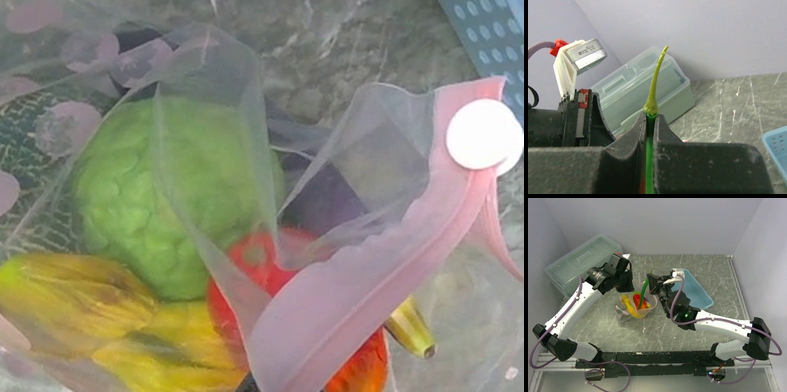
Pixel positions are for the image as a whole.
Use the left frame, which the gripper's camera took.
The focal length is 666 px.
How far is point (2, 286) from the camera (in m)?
0.218
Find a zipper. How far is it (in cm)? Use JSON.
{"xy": [358, 284], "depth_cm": 12.6}
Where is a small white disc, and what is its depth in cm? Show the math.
Pixel: (484, 136)
Edges: (478, 170), (492, 101)
Apparent size = √((492 − 478)² + (170 − 101)²) = 70 px
True size ≈ 1.5 cm
Depth = focal length × true size / apparent size = 666 × 1.5 / 70 = 14.3 cm
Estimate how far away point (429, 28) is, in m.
0.399
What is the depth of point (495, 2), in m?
0.335
